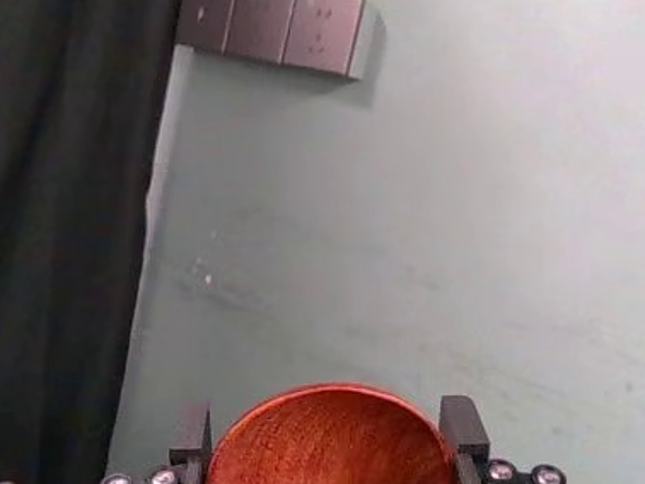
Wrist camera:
What depth does the camera see pixel (x=441, y=236) at?
Answer: approximately 28.7 inches
farther from camera: pixel (x=188, y=178) than pixel (x=531, y=459)?
Answer: yes
Give me the depth of pixel (x=140, y=229).
Answer: approximately 35.6 inches
Find the distance between pixel (x=586, y=367) and the camera.
Answer: approximately 26.4 inches
How far does pixel (x=531, y=459) sit from pixel (x=188, y=178)?
Answer: approximately 20.8 inches
Is the distance from the camera to pixel (x=209, y=357) smaller than the distance from the camera to pixel (x=454, y=183)?
Answer: no
Distance of pixel (x=441, y=236) relative to pixel (x=209, y=357)?
Answer: approximately 14.2 inches
